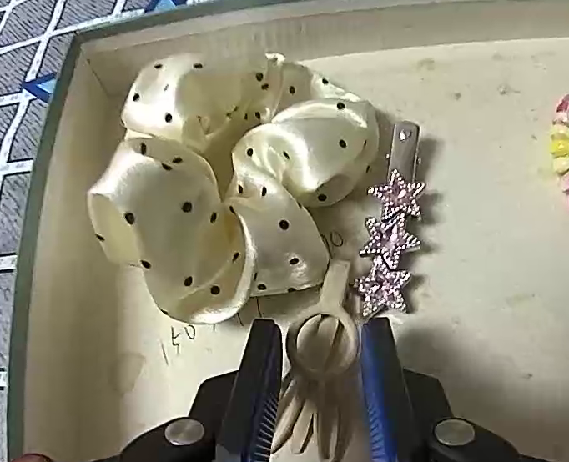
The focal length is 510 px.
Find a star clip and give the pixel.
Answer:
[390,246]

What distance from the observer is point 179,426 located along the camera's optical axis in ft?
0.269

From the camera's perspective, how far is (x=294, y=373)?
5.15 inches

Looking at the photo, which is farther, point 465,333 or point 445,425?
point 465,333

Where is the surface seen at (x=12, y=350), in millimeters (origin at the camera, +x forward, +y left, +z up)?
(117, 70, -31)

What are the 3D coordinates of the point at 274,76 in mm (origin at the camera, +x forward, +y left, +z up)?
(161, 4, 50)

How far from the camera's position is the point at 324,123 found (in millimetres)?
147

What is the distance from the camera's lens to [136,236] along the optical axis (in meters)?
0.108

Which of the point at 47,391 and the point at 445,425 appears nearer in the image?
the point at 445,425

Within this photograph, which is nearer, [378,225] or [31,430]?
[31,430]

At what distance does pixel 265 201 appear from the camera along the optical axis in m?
0.131

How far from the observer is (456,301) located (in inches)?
5.59

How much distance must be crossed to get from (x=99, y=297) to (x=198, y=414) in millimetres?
79

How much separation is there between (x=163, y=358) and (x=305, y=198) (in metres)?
0.062

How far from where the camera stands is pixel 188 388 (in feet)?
0.458

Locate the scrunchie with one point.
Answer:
(226, 175)

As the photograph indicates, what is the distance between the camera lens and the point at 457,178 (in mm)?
161

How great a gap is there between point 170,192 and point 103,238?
0.077 feet

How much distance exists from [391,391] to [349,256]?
61 mm
